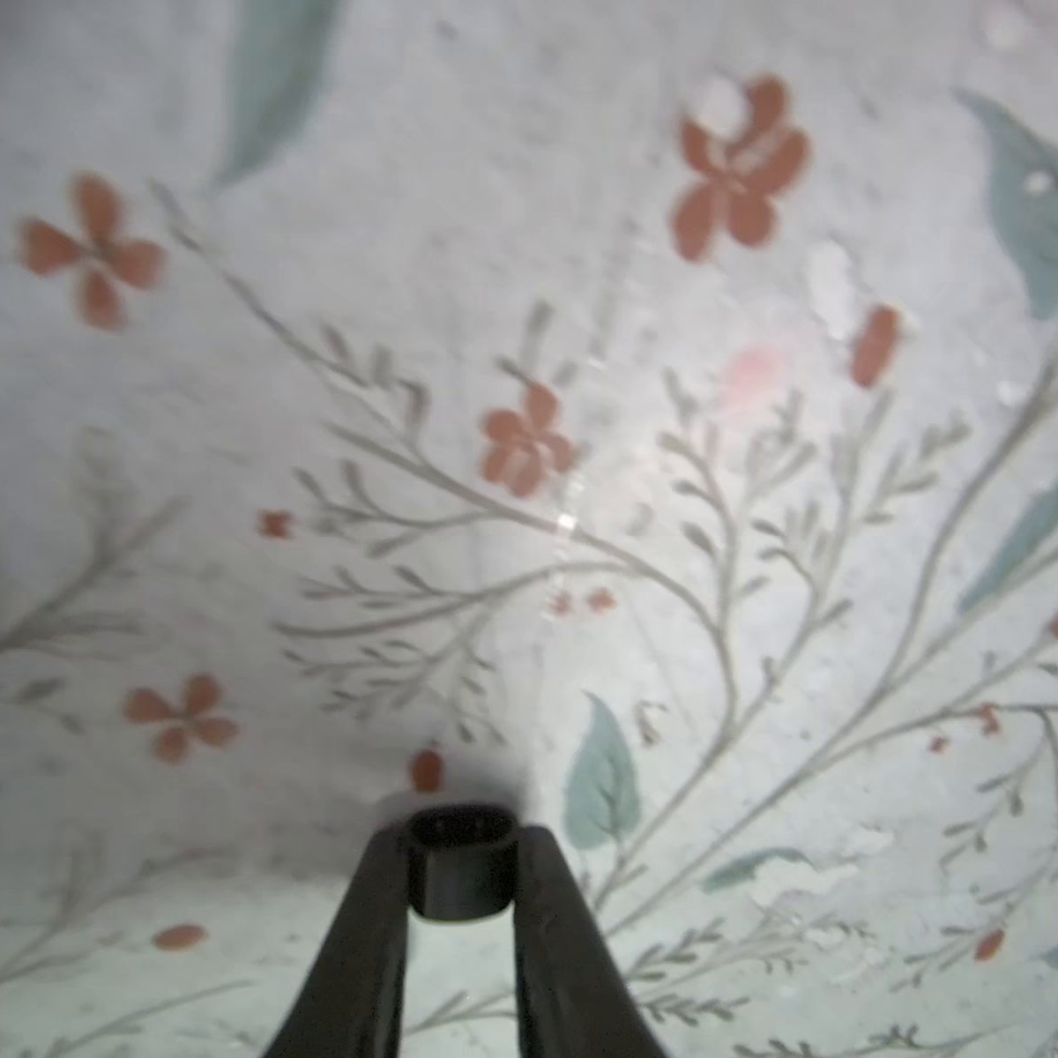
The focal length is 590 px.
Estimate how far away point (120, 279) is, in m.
0.06
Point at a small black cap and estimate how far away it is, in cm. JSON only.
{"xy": [458, 884], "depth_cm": 8.7}
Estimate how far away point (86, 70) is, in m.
0.06
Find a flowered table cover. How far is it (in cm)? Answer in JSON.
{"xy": [130, 459], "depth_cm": 7.0}
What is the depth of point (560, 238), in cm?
6.8
